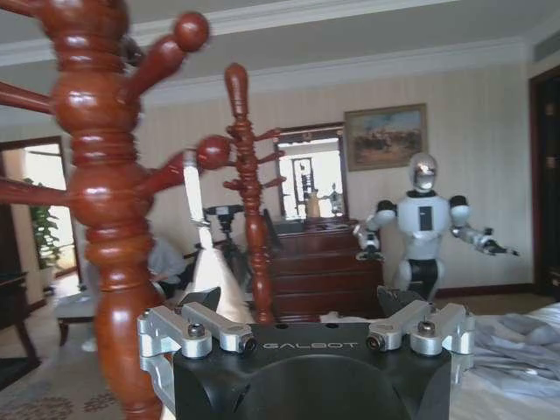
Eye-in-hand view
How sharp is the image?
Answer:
It is somewhat soft, with slight blur in places.
Does the reddish-brown wooden coat stand at pixel [108, 192] or point [510, 184] sit farther from the camera? Reply in plain English.
Answer:
Point [510, 184] is farther.
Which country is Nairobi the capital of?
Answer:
Kenya
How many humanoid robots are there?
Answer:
One.
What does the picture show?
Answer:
A black and silver gripper in a furnished room, with reddish-brown wooden coat stands, a chest of drawers, a mirror, a framed painting and a white humanoid robot.
Could you estimate how far point [485, 296] is from the camera? In cm, please. Reply in plain English.
Answer:
It's roughly 350 cm from the lens.
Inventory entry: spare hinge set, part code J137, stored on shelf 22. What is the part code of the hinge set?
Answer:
J137
With point [262, 94] as zero, what's the depth of point [30, 279]? In cm, please. Reply in plain English.
Answer:
by 72 cm
Distance of point [523, 114] from camera < 240 cm? Reply YES or NO.
Answer:
NO
